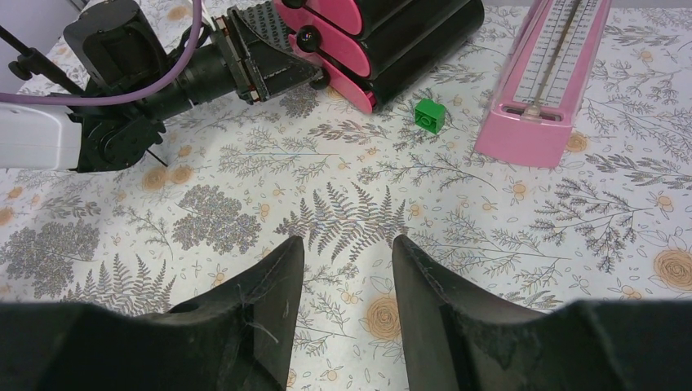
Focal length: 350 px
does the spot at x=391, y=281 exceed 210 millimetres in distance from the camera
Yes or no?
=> yes
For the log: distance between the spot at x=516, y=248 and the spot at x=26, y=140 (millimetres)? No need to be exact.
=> Roughly 467 millimetres in a straight line.
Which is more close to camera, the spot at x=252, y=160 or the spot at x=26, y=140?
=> The spot at x=26, y=140 is closer to the camera.
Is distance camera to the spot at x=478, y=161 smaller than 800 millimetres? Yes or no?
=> yes
